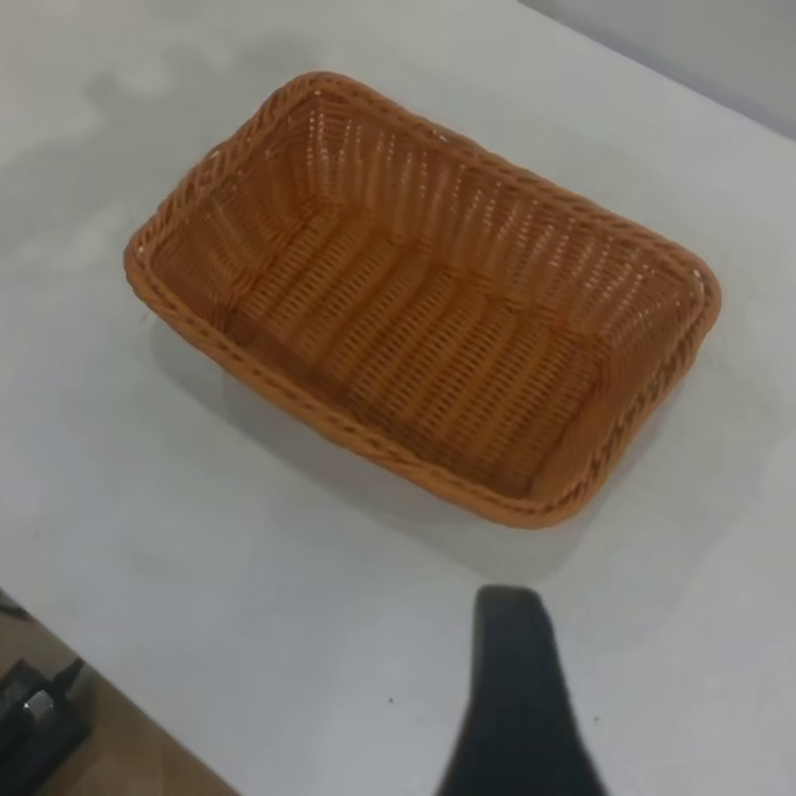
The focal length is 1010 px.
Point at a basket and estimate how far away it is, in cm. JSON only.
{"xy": [468, 324], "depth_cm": 63.4}
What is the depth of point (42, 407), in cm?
62.8
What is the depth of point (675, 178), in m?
0.70
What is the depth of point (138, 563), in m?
0.58
